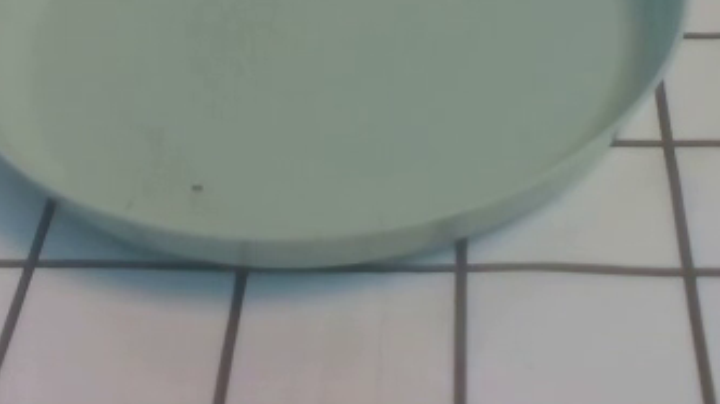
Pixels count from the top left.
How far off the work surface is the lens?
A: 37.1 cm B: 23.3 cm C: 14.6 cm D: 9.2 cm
B: 23.3 cm
